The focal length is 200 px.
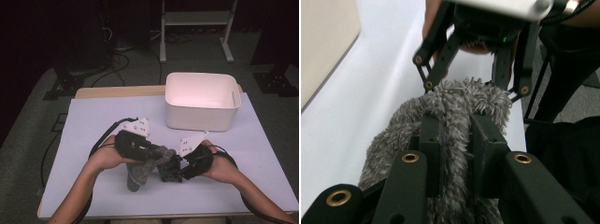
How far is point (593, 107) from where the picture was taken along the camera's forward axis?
4.038 ft

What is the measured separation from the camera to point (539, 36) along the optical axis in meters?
0.394

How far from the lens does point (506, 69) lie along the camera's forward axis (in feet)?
0.528

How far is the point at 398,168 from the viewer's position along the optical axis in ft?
0.211

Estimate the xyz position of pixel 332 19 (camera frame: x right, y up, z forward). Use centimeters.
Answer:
(-16.4, 12.9, 26.9)

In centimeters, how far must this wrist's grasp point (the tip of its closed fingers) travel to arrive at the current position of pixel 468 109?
1.9

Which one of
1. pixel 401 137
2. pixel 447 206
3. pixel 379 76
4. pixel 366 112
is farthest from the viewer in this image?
pixel 379 76

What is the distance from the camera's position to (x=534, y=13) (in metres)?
0.132

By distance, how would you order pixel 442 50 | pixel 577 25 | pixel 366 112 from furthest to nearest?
pixel 577 25
pixel 366 112
pixel 442 50

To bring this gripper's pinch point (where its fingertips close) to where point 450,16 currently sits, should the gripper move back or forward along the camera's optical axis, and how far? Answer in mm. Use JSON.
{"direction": "forward", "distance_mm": 50}

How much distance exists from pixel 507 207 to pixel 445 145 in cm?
3.3

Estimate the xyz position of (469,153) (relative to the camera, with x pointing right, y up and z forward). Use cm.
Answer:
(0.8, -1.8, 8.9)

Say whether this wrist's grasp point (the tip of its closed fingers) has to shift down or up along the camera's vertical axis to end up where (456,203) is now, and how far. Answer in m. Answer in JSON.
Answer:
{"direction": "down", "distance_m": 0.030}

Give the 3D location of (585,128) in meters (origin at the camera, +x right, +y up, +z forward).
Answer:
(0.244, -0.030, 0.384)

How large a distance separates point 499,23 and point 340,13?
0.825 feet

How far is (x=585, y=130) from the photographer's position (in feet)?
1.245

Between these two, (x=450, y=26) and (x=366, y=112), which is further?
(x=366, y=112)

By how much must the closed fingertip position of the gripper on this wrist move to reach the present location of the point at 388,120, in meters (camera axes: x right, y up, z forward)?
(-0.088, -0.004, 0.162)

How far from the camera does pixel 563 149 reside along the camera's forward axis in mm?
358

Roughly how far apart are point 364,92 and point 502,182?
0.268 m

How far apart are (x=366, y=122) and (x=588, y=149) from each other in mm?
350

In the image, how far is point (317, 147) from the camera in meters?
0.242

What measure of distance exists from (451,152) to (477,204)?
2.5 cm

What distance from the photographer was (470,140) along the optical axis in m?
0.092

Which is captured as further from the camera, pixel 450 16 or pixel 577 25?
pixel 577 25

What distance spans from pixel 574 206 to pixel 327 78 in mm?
342

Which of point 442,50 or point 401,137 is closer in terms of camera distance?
point 401,137
